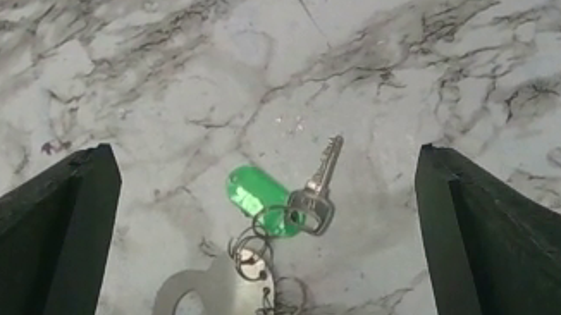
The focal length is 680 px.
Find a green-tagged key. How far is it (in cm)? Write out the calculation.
Position in the image: (255, 190)
Edges: (231, 172), (299, 230)
Size in the image = sqrt((299 - 231)^2 + (230 - 172)^2) = 89 px
Actual size ≈ 4.9 cm
Depth = focal length * actual size / size in the image = 680 * 4.9 / 89 = 37.4 cm
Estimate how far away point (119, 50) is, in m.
0.426
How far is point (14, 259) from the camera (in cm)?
9.7
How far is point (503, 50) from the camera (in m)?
0.327
